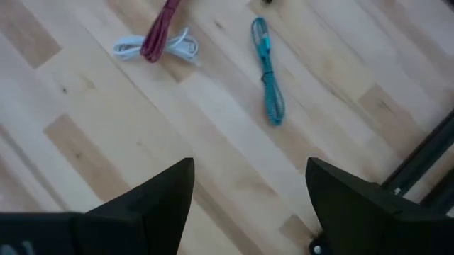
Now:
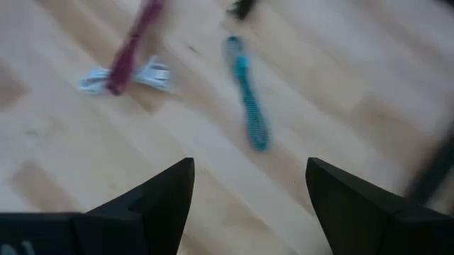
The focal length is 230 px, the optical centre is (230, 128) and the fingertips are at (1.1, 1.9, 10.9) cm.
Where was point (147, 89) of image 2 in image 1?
[176, 60]
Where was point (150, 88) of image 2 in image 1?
[179, 59]
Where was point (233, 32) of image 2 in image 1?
[259, 14]
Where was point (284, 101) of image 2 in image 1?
[300, 84]
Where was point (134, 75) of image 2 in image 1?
[167, 45]
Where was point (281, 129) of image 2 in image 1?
[294, 109]
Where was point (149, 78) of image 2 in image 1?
[179, 50]
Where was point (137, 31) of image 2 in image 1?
[172, 4]
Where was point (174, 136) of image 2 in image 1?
[197, 105]
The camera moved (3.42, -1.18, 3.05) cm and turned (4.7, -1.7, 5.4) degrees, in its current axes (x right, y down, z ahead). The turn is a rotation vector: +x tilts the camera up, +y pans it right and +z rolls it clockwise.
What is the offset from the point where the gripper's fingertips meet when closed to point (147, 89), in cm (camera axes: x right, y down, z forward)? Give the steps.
Match in image 1: (176, 60)
Lens distortion: small
Corrected for the turn = (176, 60) rotated by (-4.7, 1.7, -5.4) degrees = (179, 85)
Disparity in x = 179 - 147 = 32 px
Pixels from centre = 179 - 230 = -51 px
Depth = (focal length * move right - pixels from centre * move ahead) / disparity = (230 * 3.42 - (-51) * 3.05) / 32 = (786.6 - (-155.55)) / 32 = 942.15 / 32 = 29.4 cm
Right of the camera = (x - centre x) * depth / focal length = (147 - 230) * 29.4 / 230 = -10.6 cm
Down from the camera = (y - centre y) * depth / focal length = (89 - 128) * 29.4 / 230 = -5.0 cm
From the fingertips = (right, down, depth) - fingertips = (-10.6, -5.0, 29.4) - (1.1, 1.9, 10.9) = (-11.7, -6.9, 18.5) cm
Between the fingers? no
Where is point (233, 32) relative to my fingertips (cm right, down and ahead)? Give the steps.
Match in image 1: (259, 14)
Lens distortion: small
Corrected for the turn = (259, 14) rotated by (-4.7, 1.7, -5.4) degrees = (255, 34)
Disparity in x = 255 - 233 = 22 px
Pixels from centre = 255 - 230 = 25 px
Depth = (focal length * move right - pixels from centre * move ahead) / disparity = (230 * 3.42 - 25 * 3.05) / 22 = (786.6 - 76.25) / 22 = 710.35 / 22 = 32.3 cm
Right of the camera = (x - centre x) * depth / focal length = (233 - 230) * 32.3 / 230 = 0.4 cm
Down from the camera = (y - centre y) * depth / focal length = (32 - 128) * 32.3 / 230 = -13.5 cm
From the fingertips = (right, down, depth) - fingertips = (0.4, -13.5, 32.3) - (1.1, 1.9, 10.9) = (-0.7, -15.4, 21.4) cm
Between the fingers? no
